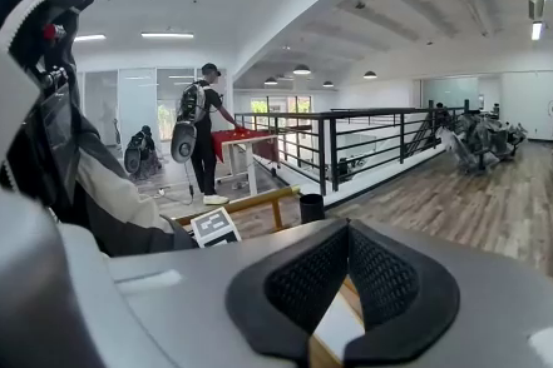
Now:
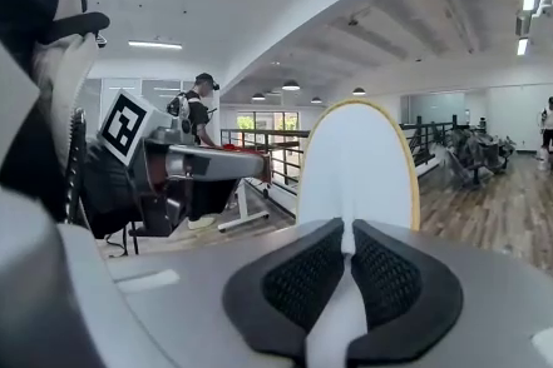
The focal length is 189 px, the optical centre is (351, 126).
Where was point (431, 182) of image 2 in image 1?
[437, 166]
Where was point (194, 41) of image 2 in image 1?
[205, 30]
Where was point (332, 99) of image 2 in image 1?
[344, 83]
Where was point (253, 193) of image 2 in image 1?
[264, 173]
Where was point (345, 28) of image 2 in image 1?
[353, 10]
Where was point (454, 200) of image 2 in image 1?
[457, 185]
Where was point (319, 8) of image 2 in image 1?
out of view
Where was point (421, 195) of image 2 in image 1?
[425, 179]
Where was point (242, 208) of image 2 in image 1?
[252, 187]
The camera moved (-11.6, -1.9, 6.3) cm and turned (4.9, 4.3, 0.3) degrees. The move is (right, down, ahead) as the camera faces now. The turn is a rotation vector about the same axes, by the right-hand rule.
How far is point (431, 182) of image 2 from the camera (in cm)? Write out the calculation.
Match in image 1: (437, 166)
Lens distortion: too large to triangulate
Depth ≈ 311.4 cm
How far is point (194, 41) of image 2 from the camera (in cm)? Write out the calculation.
Match in image 1: (205, 30)
Lens distortion: too large to triangulate
Depth ≈ 402.4 cm
